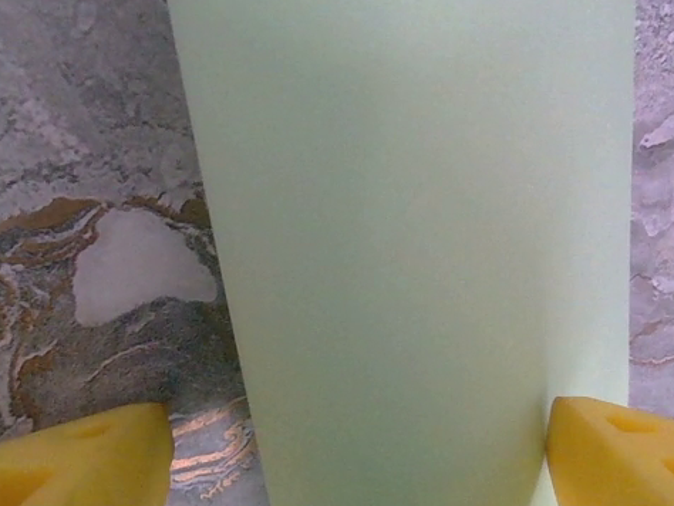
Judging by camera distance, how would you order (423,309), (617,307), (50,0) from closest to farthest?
(50,0), (423,309), (617,307)

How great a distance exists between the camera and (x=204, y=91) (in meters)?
0.084

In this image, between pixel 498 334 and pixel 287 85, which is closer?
pixel 287 85

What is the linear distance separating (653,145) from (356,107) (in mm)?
81

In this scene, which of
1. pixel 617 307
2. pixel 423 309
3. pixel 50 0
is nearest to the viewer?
pixel 50 0

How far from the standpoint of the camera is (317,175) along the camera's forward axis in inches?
3.41

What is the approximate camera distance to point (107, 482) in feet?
0.245

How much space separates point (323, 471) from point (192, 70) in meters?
0.075

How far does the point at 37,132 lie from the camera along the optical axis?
7.8 centimetres

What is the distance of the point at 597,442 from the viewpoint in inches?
3.01

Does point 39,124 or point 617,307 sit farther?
point 617,307

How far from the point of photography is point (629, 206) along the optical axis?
0.129m

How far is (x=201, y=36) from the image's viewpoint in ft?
0.266

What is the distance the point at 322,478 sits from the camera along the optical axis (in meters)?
0.107

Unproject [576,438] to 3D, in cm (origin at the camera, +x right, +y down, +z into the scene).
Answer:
(3.6, 2.7, 8.3)

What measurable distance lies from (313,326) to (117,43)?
0.176ft

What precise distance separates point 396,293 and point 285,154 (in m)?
0.030

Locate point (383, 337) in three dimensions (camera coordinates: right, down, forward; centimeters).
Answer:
(0.8, 1.4, 9.6)

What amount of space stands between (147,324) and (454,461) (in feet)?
0.201

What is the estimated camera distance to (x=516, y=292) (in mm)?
104

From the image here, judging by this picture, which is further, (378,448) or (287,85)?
(378,448)

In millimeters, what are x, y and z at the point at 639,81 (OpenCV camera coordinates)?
(66, -37, 118)

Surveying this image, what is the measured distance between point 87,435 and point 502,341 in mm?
71
